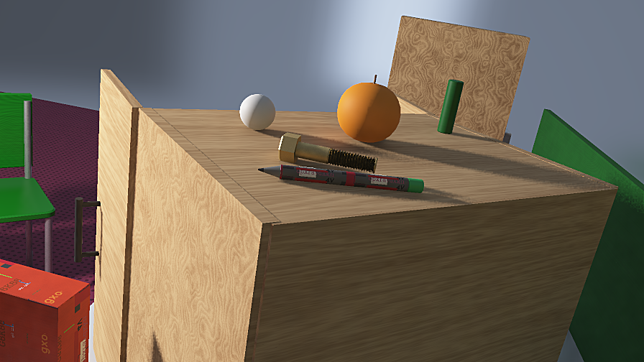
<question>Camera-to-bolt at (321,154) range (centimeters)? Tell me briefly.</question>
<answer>Its depth is about 53.1cm.</answer>
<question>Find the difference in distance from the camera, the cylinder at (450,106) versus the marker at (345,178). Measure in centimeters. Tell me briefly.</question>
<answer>by 26.3cm</answer>
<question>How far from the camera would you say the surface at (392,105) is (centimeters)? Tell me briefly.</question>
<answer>Depth: 62.7cm.</answer>
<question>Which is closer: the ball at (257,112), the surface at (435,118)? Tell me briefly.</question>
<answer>the ball at (257,112)</answer>
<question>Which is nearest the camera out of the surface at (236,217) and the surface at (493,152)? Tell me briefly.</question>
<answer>The surface at (236,217) is closest.</answer>
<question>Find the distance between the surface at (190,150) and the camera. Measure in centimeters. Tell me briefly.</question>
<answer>52.6cm from the camera.</answer>
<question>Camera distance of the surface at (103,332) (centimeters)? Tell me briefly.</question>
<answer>The depth is 87.2cm.</answer>
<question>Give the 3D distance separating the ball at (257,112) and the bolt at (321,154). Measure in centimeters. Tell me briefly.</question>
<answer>Somewhere around 11.6cm.</answer>
